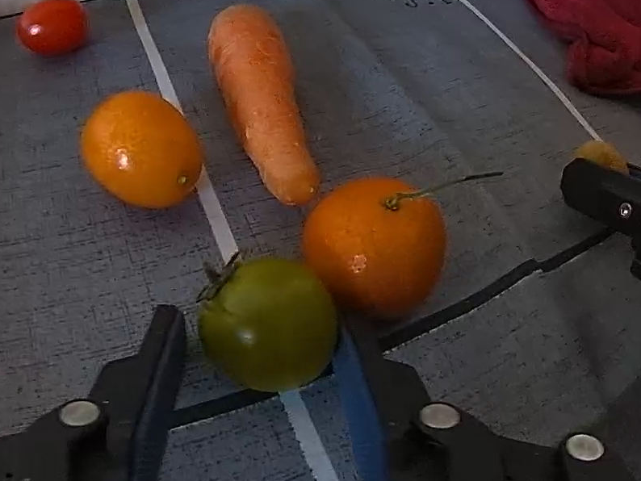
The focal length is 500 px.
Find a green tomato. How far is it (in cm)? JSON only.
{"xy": [267, 319], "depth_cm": 10.3}
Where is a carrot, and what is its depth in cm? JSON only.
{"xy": [249, 57], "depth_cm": 17.3}
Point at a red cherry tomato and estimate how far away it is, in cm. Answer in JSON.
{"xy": [52, 28], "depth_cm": 18.9}
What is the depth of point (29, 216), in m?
0.146
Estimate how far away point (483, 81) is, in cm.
21.8
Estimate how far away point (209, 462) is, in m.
0.106
